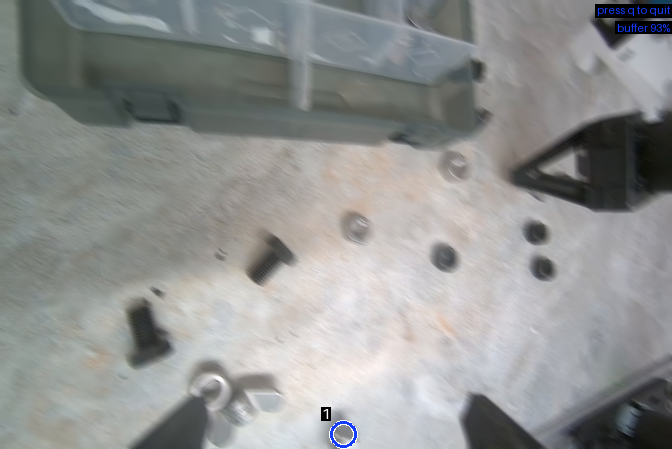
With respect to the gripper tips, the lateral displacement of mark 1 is 0.7 cm to the right.
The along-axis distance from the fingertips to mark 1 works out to 7.9 cm.
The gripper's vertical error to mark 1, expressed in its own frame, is 14.0 cm down.
